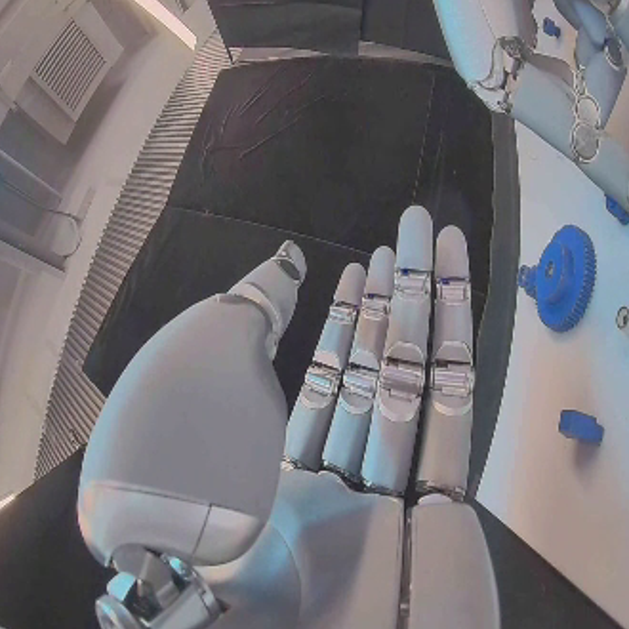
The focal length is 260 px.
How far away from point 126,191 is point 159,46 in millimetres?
1667

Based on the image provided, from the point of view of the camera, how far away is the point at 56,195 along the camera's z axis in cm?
153.9

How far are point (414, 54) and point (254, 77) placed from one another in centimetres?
76.7

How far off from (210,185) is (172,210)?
20.1 cm

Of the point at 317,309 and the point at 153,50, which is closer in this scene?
the point at 317,309

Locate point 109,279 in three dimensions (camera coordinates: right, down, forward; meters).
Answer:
(-1.085, -0.159, 1.111)

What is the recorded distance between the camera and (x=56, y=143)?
4.871 ft

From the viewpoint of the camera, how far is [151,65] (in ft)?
5.57

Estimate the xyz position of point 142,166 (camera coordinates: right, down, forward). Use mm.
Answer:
(-1036, -751, 1282)

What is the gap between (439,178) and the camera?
67.5 centimetres

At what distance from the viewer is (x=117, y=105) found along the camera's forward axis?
1.63 m

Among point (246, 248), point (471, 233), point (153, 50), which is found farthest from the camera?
point (153, 50)

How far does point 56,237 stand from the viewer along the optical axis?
1.45 meters

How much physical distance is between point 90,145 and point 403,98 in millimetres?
2483

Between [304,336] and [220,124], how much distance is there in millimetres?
959

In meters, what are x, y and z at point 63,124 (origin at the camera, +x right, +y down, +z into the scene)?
(-2.334, -1.531, 1.484)

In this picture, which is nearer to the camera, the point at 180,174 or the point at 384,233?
the point at 384,233

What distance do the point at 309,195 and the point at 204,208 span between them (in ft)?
1.48

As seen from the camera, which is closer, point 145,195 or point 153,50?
point 145,195

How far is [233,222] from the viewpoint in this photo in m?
0.89

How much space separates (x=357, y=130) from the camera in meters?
0.81

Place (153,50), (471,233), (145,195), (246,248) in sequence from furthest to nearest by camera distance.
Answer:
(153,50)
(145,195)
(246,248)
(471,233)

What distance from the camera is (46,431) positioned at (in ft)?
3.00
